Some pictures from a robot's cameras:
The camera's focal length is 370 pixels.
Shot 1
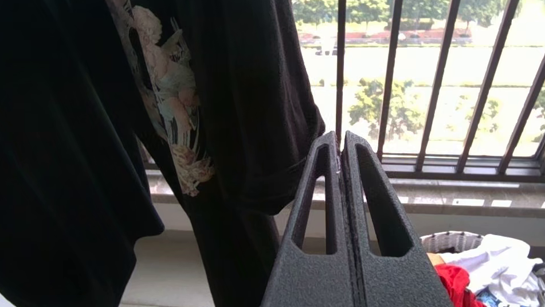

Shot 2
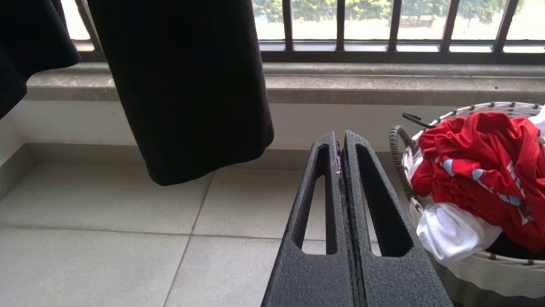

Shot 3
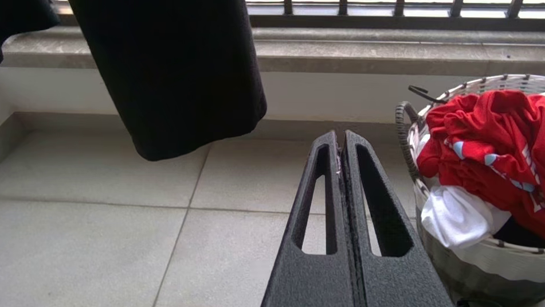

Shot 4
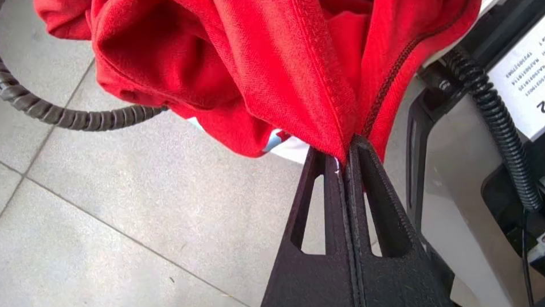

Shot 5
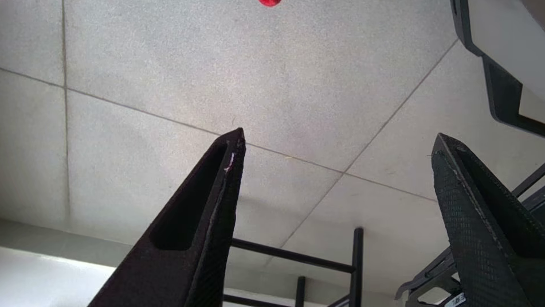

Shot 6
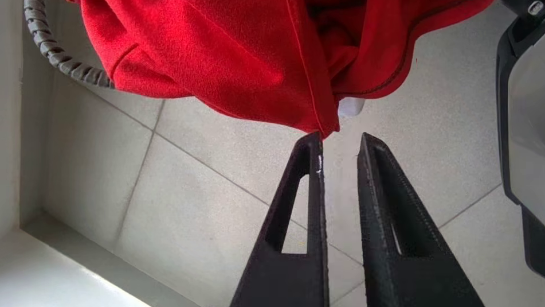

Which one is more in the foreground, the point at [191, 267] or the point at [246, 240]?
The point at [246, 240].

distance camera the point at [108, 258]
~121.0 cm.

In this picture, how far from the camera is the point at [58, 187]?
~107.1 cm.

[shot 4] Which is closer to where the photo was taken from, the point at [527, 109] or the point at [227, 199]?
The point at [527, 109].

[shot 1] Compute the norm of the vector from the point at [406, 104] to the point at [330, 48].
~27.0 cm.

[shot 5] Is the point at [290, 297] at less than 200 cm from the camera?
Yes.

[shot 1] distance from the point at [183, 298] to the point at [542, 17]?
~127.5 cm.

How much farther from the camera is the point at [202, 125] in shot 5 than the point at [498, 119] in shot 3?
34.3 cm.

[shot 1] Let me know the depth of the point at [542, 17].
~80.0 cm.

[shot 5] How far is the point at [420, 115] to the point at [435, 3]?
~23.5 cm.

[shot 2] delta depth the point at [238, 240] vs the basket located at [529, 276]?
~45.1 cm.

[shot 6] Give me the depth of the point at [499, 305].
~80.1 cm.

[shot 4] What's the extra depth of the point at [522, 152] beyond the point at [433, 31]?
~15.9 cm.

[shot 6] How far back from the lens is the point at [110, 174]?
~95.2 cm.

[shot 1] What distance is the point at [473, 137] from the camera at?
~101.1 cm.

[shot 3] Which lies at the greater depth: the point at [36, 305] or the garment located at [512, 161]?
The point at [36, 305].

